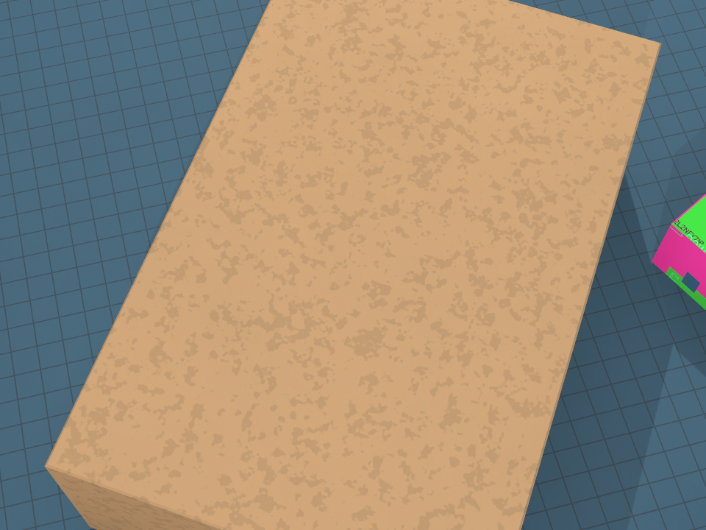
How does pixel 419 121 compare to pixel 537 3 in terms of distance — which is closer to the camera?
pixel 419 121

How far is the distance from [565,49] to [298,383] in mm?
179

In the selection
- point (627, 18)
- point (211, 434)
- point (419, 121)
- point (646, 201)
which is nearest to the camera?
point (211, 434)

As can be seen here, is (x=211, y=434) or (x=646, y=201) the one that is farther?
(x=646, y=201)

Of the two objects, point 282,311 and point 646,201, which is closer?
point 282,311

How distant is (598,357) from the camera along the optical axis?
0.511 m

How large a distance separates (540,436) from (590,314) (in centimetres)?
12.6

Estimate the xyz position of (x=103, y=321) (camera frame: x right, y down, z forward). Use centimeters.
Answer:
(-10.9, 2.5, 51.6)

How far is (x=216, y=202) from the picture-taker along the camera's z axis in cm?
44.7

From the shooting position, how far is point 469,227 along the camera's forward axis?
443mm

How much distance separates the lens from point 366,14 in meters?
0.488

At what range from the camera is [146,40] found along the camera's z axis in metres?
0.584

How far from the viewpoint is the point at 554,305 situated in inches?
16.90

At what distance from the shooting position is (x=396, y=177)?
1.486 ft

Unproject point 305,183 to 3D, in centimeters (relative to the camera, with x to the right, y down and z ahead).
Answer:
(-1.8, -3.1, 45.1)

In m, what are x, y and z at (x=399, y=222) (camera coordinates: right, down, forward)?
(0.018, -0.016, 0.444)

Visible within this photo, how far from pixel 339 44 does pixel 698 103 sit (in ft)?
0.639

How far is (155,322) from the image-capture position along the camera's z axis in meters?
0.425

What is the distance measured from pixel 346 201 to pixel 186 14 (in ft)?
0.634

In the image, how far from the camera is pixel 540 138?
0.461m

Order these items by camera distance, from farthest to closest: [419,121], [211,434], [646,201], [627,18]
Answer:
[627,18]
[646,201]
[419,121]
[211,434]

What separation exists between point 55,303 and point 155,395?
12.7 cm

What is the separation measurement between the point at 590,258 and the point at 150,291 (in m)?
0.162
